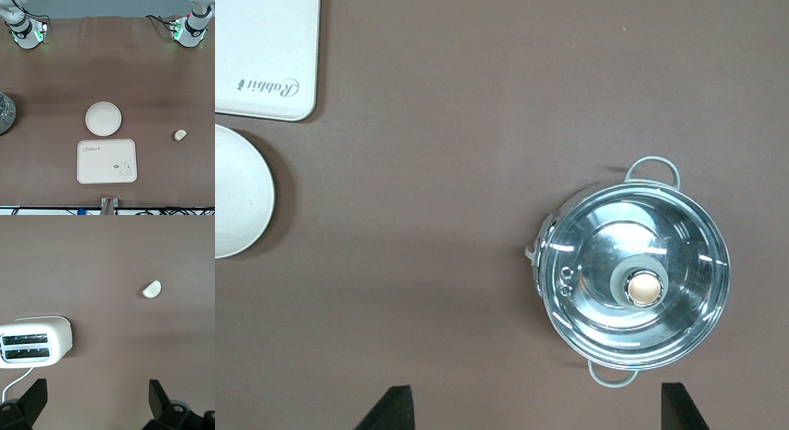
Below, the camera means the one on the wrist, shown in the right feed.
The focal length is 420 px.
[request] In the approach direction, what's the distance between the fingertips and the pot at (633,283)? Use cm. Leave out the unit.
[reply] 31.3
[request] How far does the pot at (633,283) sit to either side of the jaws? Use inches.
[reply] 3.6 right
